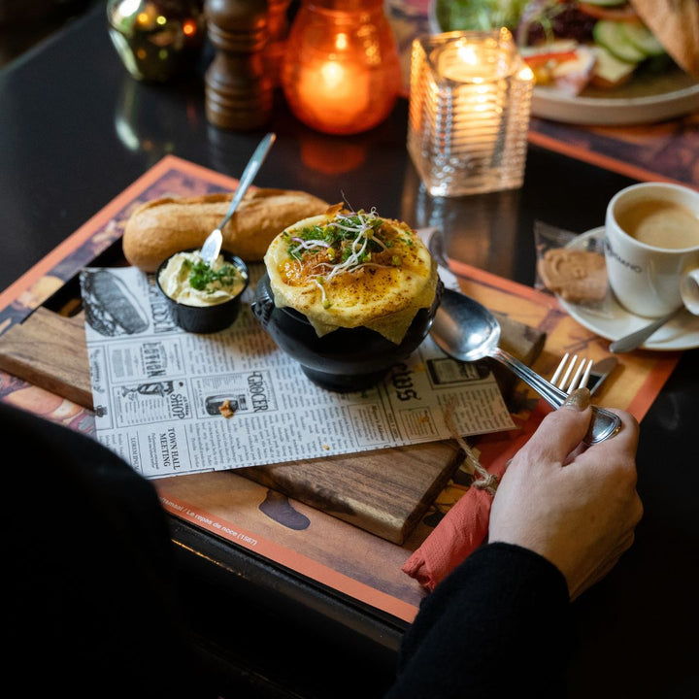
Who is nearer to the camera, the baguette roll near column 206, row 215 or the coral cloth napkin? The coral cloth napkin.
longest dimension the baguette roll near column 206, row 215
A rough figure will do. Approximately 17 cm.
